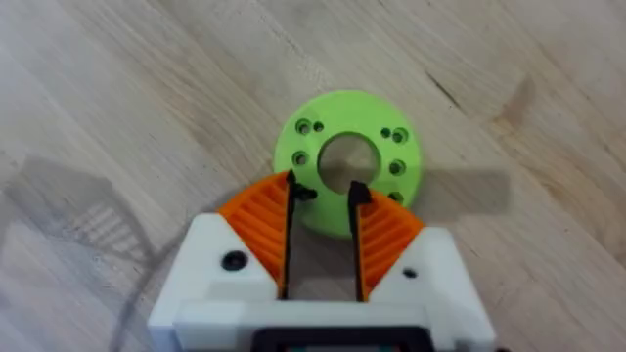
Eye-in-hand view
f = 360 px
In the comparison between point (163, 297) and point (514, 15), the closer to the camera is point (163, 297).
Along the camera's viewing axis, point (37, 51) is 22.9 cm out.
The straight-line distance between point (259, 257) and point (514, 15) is 22.1 cm.
